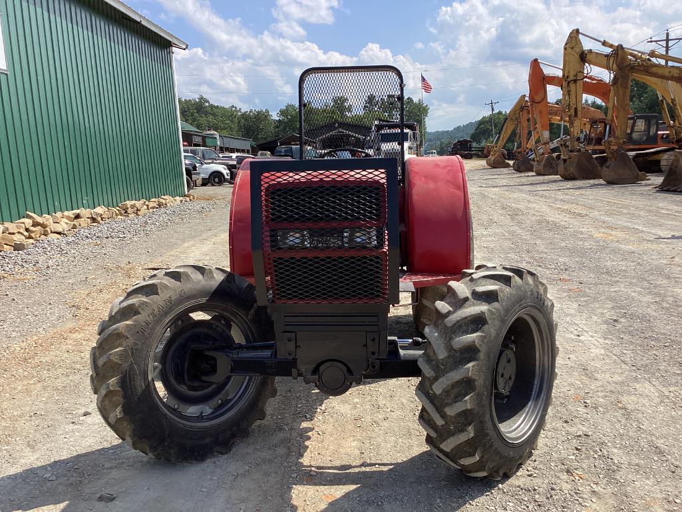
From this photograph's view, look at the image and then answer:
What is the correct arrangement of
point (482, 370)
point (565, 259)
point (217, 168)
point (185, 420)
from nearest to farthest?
point (482, 370)
point (185, 420)
point (565, 259)
point (217, 168)

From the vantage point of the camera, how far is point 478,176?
3047 cm

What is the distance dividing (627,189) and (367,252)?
1865 centimetres

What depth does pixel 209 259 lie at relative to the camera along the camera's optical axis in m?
9.19

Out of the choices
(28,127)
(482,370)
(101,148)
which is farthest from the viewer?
(101,148)

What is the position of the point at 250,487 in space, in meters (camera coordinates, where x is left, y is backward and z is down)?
(0.50, -3.01, 1.28)

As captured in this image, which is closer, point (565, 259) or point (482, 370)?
point (482, 370)

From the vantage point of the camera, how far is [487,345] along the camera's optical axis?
106 inches

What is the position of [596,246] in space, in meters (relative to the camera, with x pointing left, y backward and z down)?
(-4.35, -9.24, -0.17)

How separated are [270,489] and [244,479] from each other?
19 centimetres

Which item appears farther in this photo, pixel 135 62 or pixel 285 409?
pixel 135 62

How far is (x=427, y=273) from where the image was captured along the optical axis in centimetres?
374

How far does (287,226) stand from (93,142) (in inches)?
510

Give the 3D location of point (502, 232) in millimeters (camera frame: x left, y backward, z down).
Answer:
(-3308, -11164, -492)

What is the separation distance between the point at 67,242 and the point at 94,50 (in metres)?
6.23

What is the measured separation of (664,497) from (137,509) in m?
2.72

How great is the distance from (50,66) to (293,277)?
12.0 meters

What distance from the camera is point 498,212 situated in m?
14.5

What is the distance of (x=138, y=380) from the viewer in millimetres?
3014

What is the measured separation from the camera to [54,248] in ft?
32.8

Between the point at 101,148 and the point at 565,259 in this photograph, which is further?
the point at 101,148

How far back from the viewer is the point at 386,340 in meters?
3.03

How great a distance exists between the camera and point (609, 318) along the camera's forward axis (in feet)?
18.1
